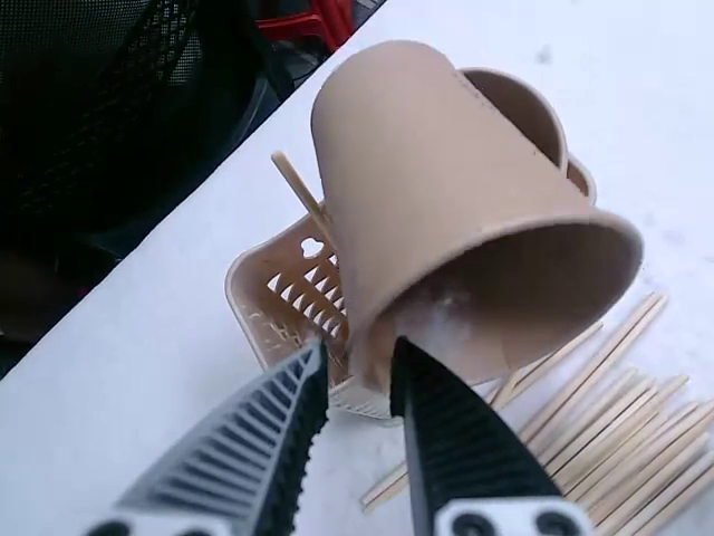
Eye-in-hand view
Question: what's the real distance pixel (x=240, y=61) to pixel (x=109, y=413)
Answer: About 52.9 centimeters

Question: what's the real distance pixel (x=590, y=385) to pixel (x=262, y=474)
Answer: About 27.6 centimeters

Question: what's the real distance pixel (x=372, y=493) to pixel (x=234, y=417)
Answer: About 25.3 centimeters

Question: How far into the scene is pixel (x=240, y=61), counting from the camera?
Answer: About 72.9 centimeters

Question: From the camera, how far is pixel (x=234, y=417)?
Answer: About 10.0 centimeters

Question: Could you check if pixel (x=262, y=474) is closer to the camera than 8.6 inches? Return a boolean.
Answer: True

